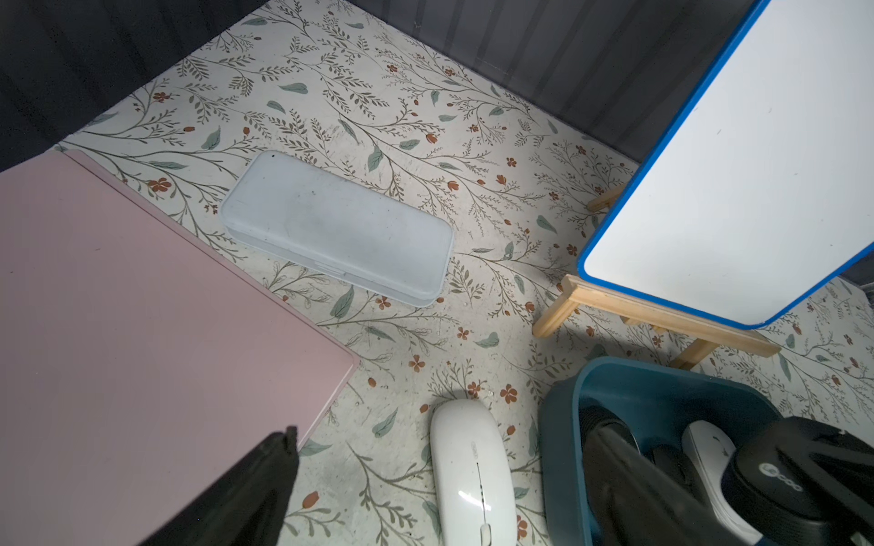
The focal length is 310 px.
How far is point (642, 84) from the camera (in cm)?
47.1
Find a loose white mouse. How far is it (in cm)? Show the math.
Position in the image: (473, 476)
Edge pixels: (434, 479), (509, 469)
Span in pixels = √((509 - 434)² + (479 - 469)²) = 76 px
Physical span ≈ 5.8 cm
Distance = focal length · physical span / span in pixels = 310 · 5.8 / 76 = 23.7 cm
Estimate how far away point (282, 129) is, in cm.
34.5
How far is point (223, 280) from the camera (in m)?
0.260
